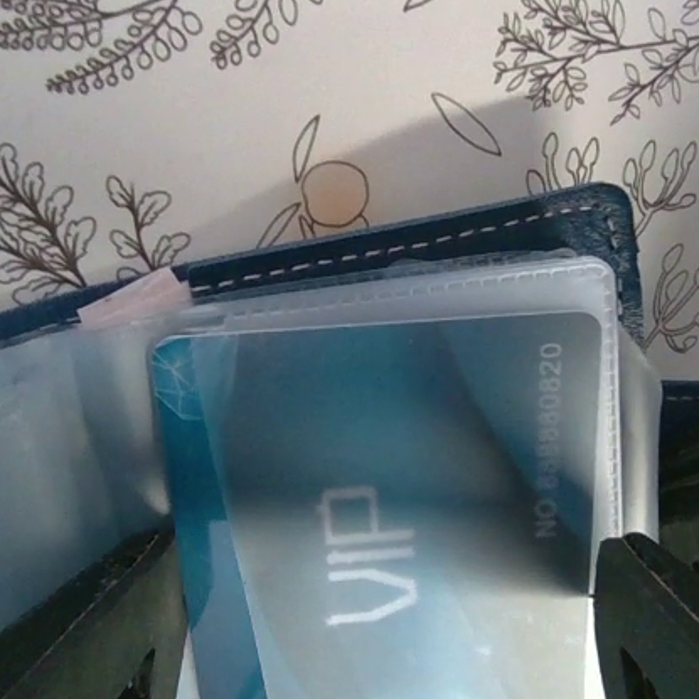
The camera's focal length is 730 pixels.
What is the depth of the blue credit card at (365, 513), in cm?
9.3
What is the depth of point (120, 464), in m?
0.09
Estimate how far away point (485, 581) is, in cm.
9.6
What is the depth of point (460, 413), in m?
0.09
